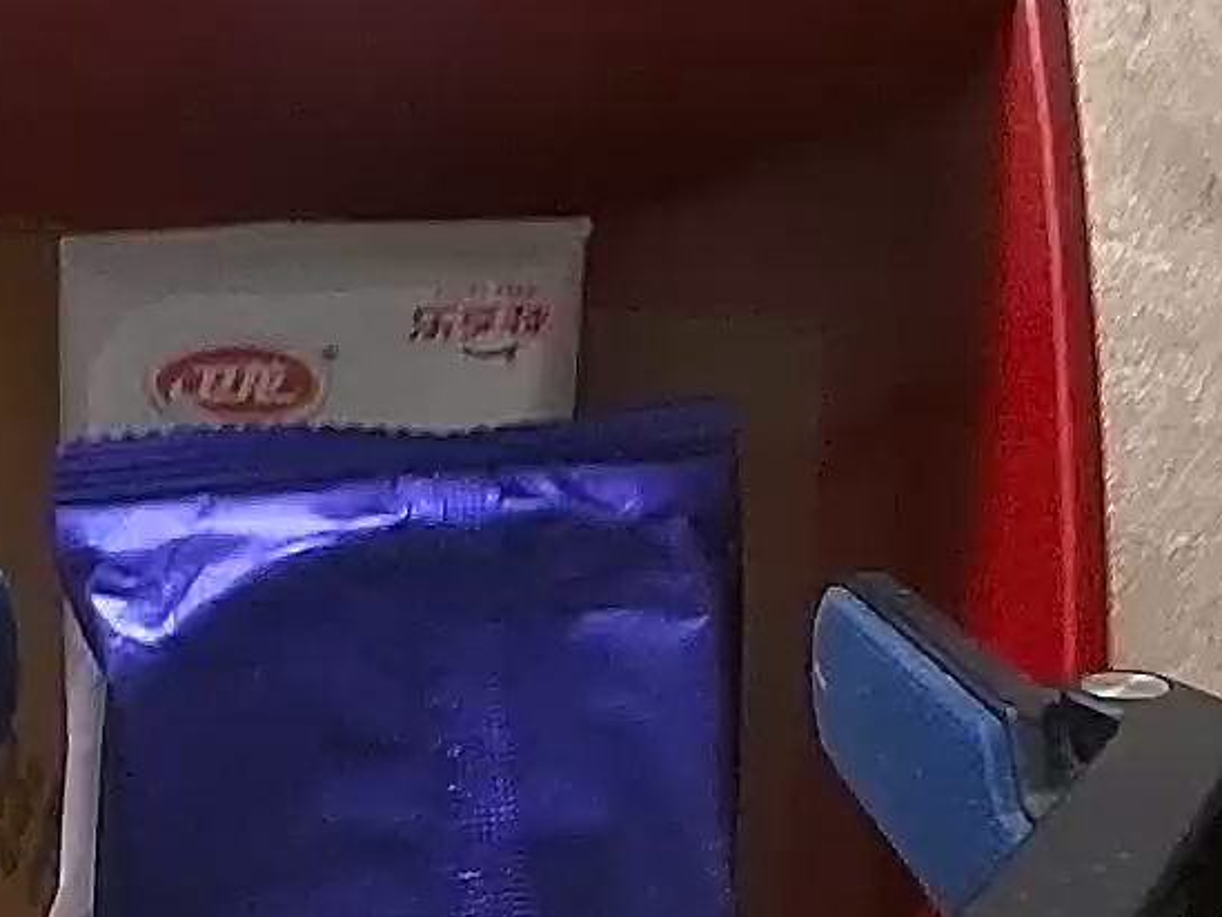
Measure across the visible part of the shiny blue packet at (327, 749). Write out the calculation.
Real span ≈ 6.4 cm
Edge pixels: (102, 761), (740, 728)
Apparent span = sqrt((740 - 102)^2 + (761 - 728)^2) = 639 px
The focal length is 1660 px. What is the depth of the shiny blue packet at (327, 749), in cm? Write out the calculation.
Distance from the camera = focal length * real span / apparent span = 1660 * 6.4 / 639 = 16.6 cm
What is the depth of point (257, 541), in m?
0.171
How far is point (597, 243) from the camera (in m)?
0.229
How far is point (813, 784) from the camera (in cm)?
19.2
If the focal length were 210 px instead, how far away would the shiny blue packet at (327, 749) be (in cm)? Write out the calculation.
Distance from the camera = focal length * real span / apparent span = 210 * 6.4 / 639 = 2.1 cm
